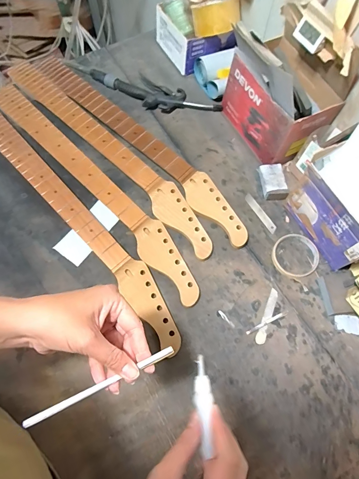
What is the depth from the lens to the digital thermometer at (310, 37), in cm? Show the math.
Edge pixels: (297, 25), (321, 48)
Physical span across the view ≈ 5.7 cm
Span in the image = sqrt((321 - 297)^2 + (48 - 25)^2) = 33 px
Focal length ≈ 310 px
Distance from the camera = focal length * physical span / span in the image = 310 * 5.7 / 33 = 53.5 cm
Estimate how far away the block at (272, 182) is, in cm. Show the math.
Edge pixels: (269, 164), (277, 200)
Physical span across the view ≈ 7.7 cm
Span in the image = sqrt((277 - 269)^2 + (200 - 164)^2) = 37 px
Distance from the camera = focal length * physical span / span in the image = 310 * 7.7 / 37 = 64.5 cm
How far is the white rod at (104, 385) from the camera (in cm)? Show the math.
Edge pixels: (22, 426), (173, 349)
Physical span across the view ≈ 17.0 cm
Span in the image = sqrt((173 - 22)^2 + (426 - 349)^2) = 169 px
Distance from the camera = focal length * physical span / span in the image = 310 * 17.0 / 169 = 31.2 cm
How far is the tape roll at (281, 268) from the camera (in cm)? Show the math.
Edge pixels: (271, 256), (319, 256)
Physical span across the view ≈ 9.2 cm
Span in the image = 319 - 271 = 48 px
Distance from the camera = focal length * physical span / span in the image = 310 * 9.2 / 48 = 59.4 cm
